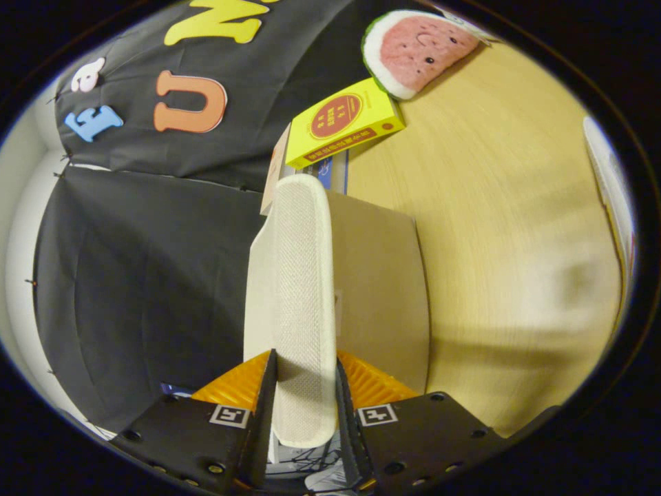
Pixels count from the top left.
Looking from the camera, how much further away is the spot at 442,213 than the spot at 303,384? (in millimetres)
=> 139 mm
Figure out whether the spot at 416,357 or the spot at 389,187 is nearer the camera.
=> the spot at 416,357
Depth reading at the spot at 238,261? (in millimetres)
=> 909 mm
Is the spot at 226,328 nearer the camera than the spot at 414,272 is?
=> no
